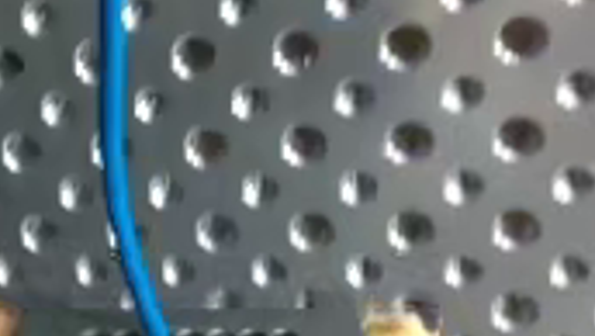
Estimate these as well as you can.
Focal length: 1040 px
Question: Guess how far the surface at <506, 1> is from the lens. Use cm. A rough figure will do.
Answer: 19

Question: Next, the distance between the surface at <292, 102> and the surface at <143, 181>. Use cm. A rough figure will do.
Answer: 4

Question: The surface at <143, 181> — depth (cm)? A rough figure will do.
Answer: 21

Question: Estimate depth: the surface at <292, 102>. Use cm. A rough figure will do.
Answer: 20

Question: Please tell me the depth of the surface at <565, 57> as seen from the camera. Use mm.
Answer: 195

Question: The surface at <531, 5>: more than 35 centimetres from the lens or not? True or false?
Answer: False

